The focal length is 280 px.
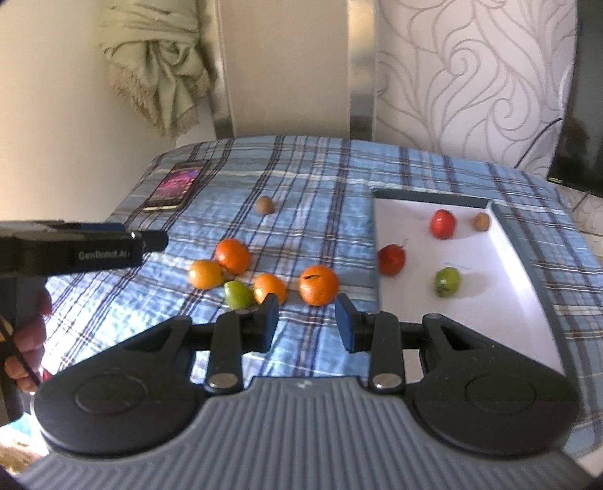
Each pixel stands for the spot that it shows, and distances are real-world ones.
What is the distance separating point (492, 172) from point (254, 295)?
0.478 m

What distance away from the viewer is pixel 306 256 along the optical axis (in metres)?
0.309

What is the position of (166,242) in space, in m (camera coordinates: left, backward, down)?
(0.118, -0.216, 0.009)

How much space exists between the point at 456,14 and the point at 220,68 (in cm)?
54.0

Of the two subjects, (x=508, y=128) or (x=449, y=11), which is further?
(x=508, y=128)

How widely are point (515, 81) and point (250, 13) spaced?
23.89 inches

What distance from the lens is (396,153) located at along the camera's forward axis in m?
0.476

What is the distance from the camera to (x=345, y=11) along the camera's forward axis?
1.373ft

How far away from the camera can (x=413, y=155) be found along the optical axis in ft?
1.551

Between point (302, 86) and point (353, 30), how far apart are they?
0.553 feet

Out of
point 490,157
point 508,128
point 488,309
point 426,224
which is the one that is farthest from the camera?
point 490,157

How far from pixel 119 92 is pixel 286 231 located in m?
0.470

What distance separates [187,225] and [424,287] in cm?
30.9

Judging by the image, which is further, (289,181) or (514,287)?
(289,181)

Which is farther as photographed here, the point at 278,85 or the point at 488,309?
the point at 278,85

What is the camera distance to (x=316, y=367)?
0.203 m

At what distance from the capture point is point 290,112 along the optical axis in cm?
59.1

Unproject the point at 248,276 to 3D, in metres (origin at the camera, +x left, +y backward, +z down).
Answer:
(0.061, -0.291, 0.048)

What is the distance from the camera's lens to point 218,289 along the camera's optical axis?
0.277m

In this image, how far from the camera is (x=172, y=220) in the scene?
37.6 centimetres

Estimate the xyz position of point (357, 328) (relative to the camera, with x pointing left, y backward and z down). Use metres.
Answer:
(-0.018, -0.093, 0.034)

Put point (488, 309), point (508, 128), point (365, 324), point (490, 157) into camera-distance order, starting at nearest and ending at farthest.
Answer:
point (365, 324)
point (488, 309)
point (508, 128)
point (490, 157)

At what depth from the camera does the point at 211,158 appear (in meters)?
0.526
